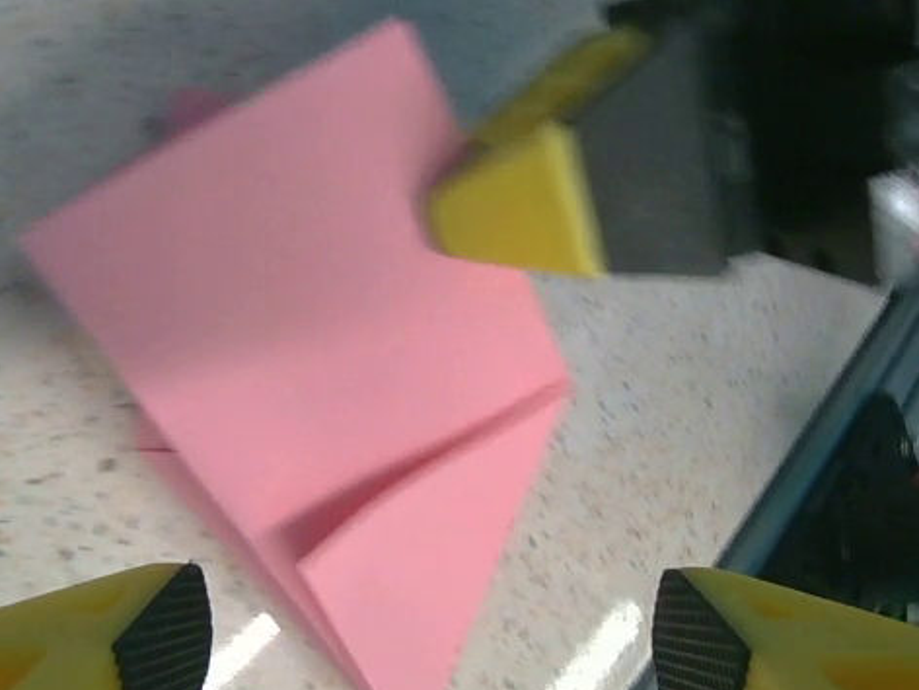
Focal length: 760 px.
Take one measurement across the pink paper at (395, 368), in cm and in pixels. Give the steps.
Physical span ~ 10.8 cm
Opposite edges: (184, 493), (531, 288)
Span in the image = sqrt((531 - 184)**2 + (493 - 288)**2) = 403 px
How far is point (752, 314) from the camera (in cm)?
39.0
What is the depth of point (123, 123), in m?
0.206
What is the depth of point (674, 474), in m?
0.334
